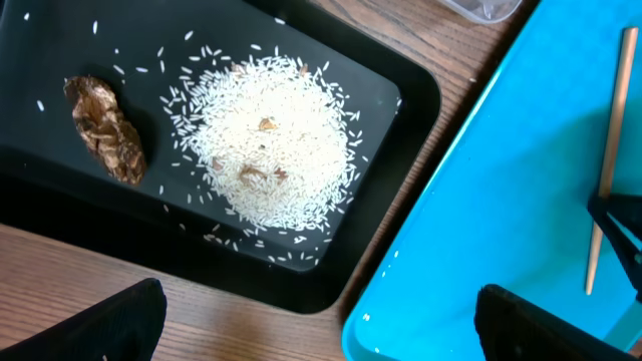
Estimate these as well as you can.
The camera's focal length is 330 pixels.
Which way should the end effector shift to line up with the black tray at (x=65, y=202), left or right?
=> Left
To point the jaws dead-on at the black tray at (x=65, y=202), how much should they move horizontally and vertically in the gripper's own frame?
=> Left 17.3 centimetres and down 3.6 centimetres
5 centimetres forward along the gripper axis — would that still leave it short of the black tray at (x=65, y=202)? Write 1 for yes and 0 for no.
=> 1
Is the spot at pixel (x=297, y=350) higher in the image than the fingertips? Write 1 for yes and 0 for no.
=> 0
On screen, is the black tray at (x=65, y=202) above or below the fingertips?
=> Above
